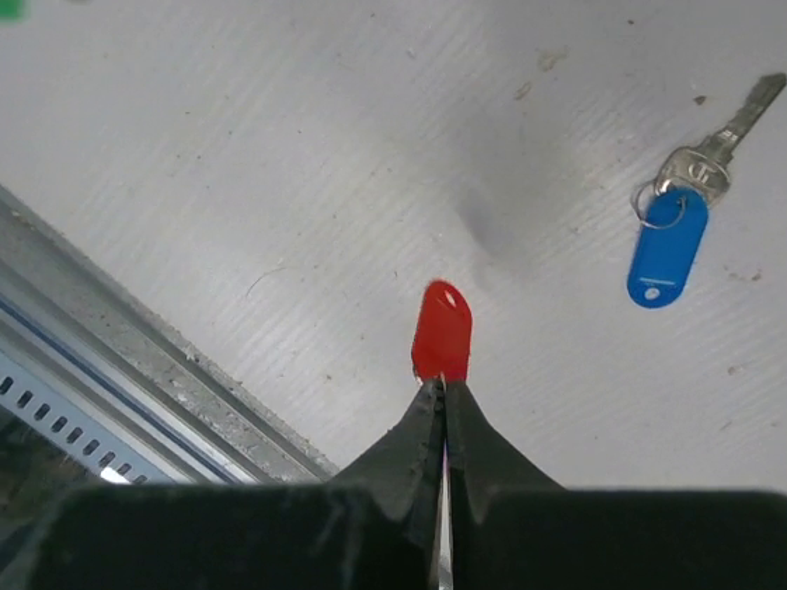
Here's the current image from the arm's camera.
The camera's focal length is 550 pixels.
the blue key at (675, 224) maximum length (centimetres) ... 4.9
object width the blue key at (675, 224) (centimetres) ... 2.3
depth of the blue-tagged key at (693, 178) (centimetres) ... 19.6
